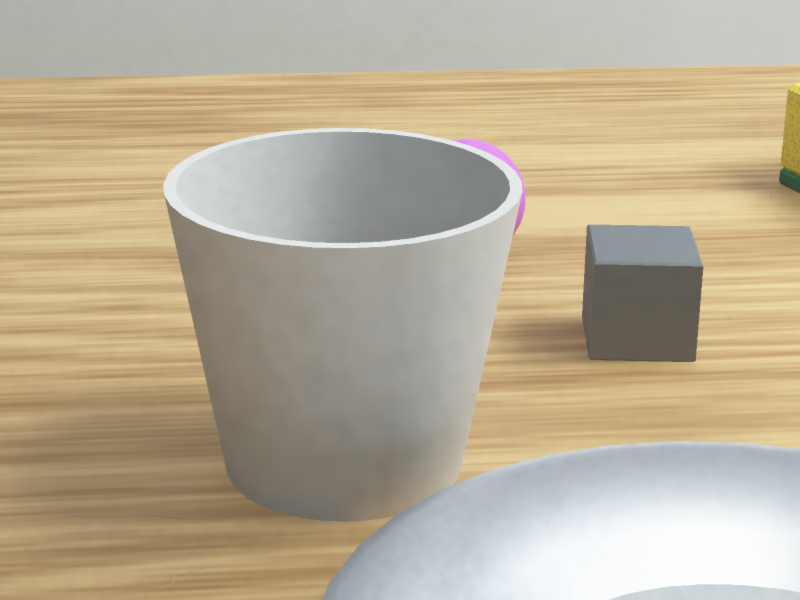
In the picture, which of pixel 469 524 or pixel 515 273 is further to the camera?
pixel 515 273

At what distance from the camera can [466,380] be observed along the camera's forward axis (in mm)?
446

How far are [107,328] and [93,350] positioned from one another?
0.016 meters

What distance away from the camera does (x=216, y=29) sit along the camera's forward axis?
0.904 m

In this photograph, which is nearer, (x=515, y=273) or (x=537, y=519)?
(x=537, y=519)

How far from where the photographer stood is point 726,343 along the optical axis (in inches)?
21.61

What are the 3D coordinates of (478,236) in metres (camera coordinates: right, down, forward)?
(0.018, -0.015, 0.420)

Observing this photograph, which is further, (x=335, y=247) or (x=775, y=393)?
(x=775, y=393)

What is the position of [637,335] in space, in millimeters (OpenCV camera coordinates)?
(70, 10, 533)

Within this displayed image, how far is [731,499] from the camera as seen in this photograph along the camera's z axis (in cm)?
43.3

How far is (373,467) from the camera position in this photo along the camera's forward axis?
1.445ft

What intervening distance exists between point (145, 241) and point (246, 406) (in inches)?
7.66

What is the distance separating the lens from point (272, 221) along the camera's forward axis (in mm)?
483

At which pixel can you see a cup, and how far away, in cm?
(342, 325), 41.7 cm

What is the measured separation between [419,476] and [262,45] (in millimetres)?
497

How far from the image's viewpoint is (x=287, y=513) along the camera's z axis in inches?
17.74

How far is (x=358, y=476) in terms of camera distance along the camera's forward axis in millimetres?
441

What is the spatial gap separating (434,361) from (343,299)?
1.24 inches
